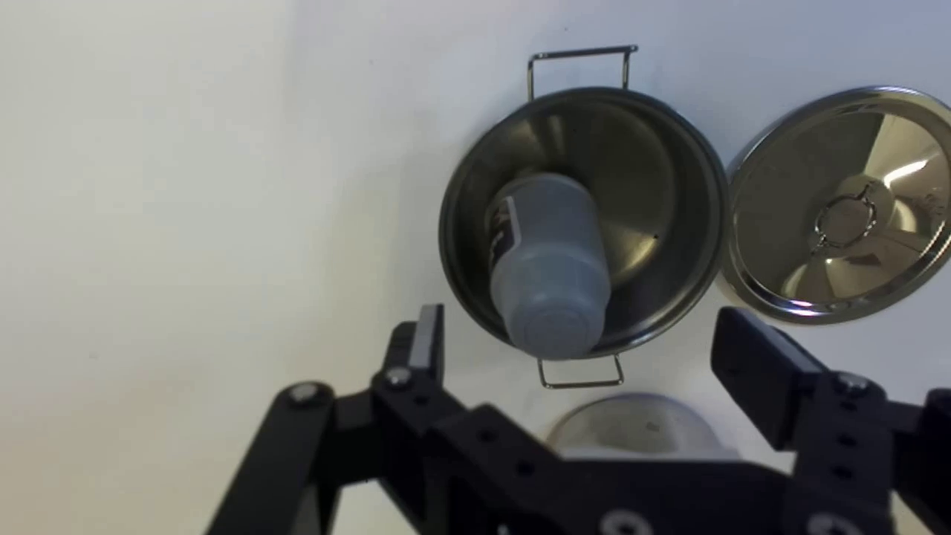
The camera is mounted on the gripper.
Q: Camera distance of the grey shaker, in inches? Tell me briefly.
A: It's roughly 6.7in from the lens.
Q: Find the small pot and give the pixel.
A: 624,148
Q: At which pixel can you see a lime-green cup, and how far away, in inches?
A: This photo doesn't show any lime-green cup.
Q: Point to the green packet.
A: No green packet in view, so I can't say.
